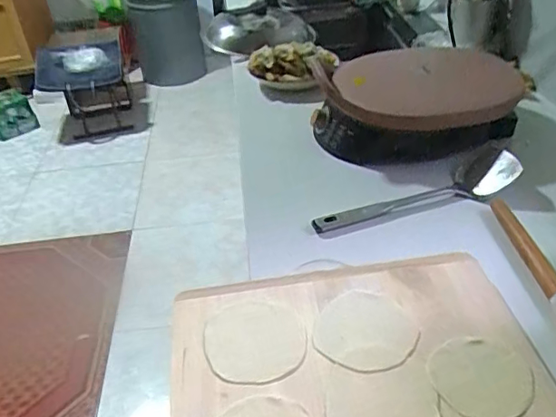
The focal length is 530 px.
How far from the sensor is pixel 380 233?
74.5cm

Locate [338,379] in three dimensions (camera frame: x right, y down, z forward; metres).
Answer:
(0.060, 0.167, 0.518)

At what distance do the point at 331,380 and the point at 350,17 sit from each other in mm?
1340

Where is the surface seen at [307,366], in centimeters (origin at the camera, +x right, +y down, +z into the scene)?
(3.0, 15.9, 53.0)

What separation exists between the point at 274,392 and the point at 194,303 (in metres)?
0.154

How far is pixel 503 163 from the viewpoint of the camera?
774 millimetres

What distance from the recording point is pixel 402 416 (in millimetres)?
482

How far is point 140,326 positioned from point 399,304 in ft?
3.714

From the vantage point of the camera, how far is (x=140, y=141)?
2.258m

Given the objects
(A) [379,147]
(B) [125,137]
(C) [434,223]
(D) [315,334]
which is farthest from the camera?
(B) [125,137]

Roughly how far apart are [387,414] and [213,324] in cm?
20.6

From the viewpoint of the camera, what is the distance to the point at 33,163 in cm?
211.8

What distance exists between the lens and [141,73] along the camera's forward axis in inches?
102.66

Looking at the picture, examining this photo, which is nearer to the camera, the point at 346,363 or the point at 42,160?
the point at 346,363

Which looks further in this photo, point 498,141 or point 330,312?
point 498,141

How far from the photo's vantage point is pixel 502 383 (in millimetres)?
499

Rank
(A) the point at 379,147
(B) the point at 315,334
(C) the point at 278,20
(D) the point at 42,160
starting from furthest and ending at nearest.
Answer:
(D) the point at 42,160 > (C) the point at 278,20 > (A) the point at 379,147 > (B) the point at 315,334

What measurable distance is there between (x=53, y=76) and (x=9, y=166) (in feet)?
1.410

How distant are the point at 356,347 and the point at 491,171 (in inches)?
15.17

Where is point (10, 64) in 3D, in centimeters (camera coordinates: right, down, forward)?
(-121.4, -65.3, 240.1)

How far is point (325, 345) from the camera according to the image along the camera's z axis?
0.547m

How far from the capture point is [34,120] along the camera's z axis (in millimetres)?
2383
